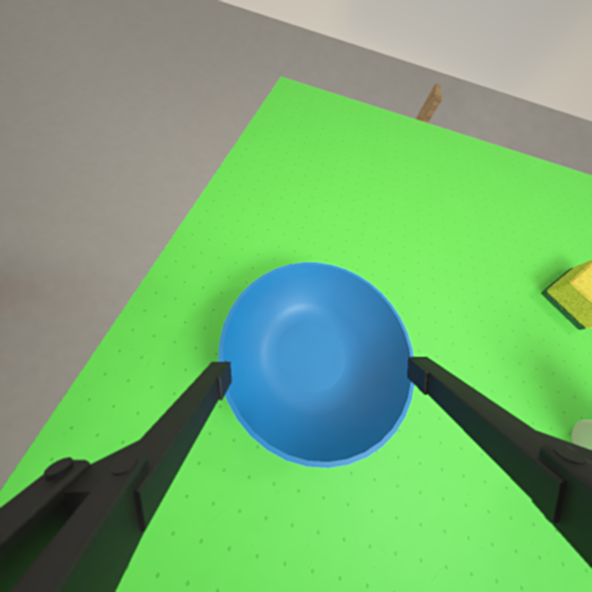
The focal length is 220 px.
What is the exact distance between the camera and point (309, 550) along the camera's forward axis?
0.149m

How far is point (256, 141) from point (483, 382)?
0.427 m

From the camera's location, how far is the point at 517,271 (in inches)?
11.64

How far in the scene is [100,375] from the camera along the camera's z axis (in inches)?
6.88

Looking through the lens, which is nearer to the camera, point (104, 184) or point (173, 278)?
point (173, 278)

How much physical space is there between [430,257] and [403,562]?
29.0 cm

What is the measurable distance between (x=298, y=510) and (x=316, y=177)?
36.8cm

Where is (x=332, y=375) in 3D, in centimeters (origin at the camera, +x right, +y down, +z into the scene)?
(3.3, 7.3, 19.7)

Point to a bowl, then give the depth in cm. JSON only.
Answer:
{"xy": [317, 365], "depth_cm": 19.9}

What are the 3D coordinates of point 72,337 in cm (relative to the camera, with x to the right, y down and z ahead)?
(-104.1, 19.4, 101.0)

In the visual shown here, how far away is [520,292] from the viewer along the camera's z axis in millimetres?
280

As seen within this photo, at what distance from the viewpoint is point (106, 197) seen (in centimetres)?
137.3

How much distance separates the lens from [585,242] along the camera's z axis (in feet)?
1.134

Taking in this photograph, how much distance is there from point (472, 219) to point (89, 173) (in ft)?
6.842

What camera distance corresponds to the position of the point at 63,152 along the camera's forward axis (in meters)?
1.477

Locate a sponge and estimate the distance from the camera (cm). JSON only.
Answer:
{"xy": [573, 295], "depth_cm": 25.8}

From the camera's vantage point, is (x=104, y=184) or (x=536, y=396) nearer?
(x=536, y=396)

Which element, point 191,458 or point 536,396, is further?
point 536,396

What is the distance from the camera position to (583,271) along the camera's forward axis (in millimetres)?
268
